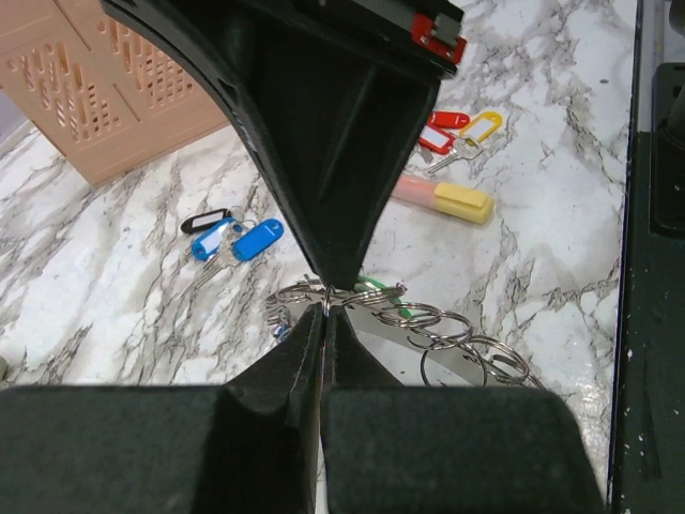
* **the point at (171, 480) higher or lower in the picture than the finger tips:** lower
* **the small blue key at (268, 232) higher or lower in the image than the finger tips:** higher
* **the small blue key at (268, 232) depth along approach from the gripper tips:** 16.7 cm
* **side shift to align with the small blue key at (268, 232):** left 5.9 cm
